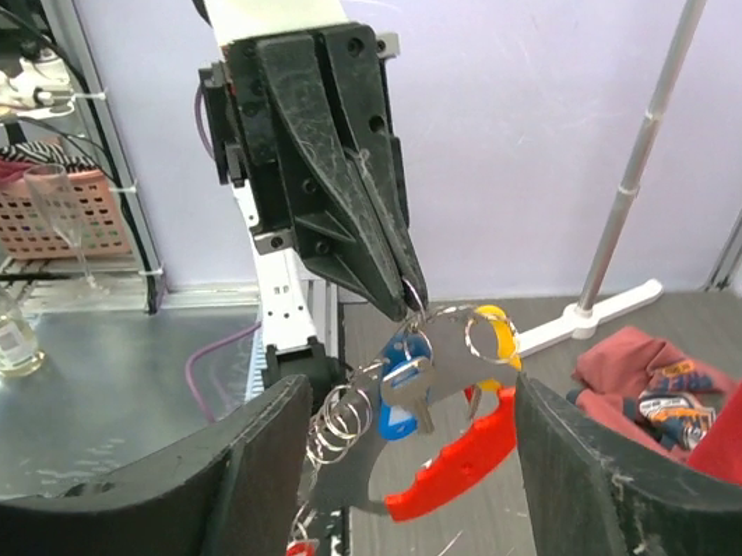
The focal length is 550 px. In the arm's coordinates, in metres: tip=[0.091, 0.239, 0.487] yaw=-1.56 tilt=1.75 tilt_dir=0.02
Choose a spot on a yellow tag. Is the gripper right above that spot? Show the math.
Yellow tag: pixel (509, 347)
Going straight down, the gripper lands: below the picture
Error right in the picture ≈ 0.043 m
Error up in the picture ≈ 0.065 m
Picture right, in the arm's axes = (cos(yaw), sin(yaw)) = (cos(-1.56), sin(-1.56)) = (0.011, -1.000)
Picture up, in the arm's axes = (-sin(yaw), cos(yaw)) = (1.000, 0.011)
Move = error right × picture right + error up × picture up = 0.043 × (0.011, -1.000) + 0.065 × (1.000, 0.011) = (0.065, -0.042) m
New position = tip + move = (0.091, 0.239) + (0.065, -0.042) = (0.156, 0.197) m
Length of the move = √(0.065² + (-0.042)²) = 0.077 m
Lined up (within 0.02 m)? 0.077 ≥ 0.02, so no
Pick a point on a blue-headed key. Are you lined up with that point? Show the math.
Blue-headed key: pixel (407, 382)
Going straight down, the gripper lands: below the picture
Error right in the picture ≈ 0.002 m
Error up in the picture ≈ 0.049 m
Picture right, in the arm's axes = (cos(yaw), sin(yaw)) = (cos(-1.56), sin(-1.56)) = (0.011, -1.000)
Picture up, in the arm's axes = (-sin(yaw), cos(yaw)) = (1.000, 0.011)
Move = error right × picture right + error up × picture up = 0.002 × (0.011, -1.000) + 0.049 × (1.000, 0.011) = (0.049, -0.001) m
New position = tip + move = (0.091, 0.239) + (0.049, -0.001) = (0.140, 0.238) m
Length of the move = √(0.049² + (-0.001)²) = 0.049 m
Lined up (within 0.02 m)? 0.049 ≥ 0.02, so no
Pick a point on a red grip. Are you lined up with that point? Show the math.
Red grip: pixel (463, 461)
Going straight down, the gripper lands: below the picture
Error right in the picture ≈ 0.028 m
Error up in the picture ≈ 0.042 m
Picture right, in the arm's axes = (cos(yaw), sin(yaw)) = (cos(-1.56), sin(-1.56)) = (0.011, -1.000)
Picture up, in the arm's axes = (-sin(yaw), cos(yaw)) = (1.000, 0.011)
Move = error right × picture right + error up × picture up = 0.028 × (0.011, -1.000) + 0.042 × (1.000, 0.011) = (0.042, -0.028) m
New position = tip + move = (0.091, 0.239) + (0.042, -0.028) = (0.133, 0.211) m
Length of the move = √(0.042² + (-0.028)²) = 0.050 m
Lined up (within 0.02 m)? 0.050 ≥ 0.02, so no
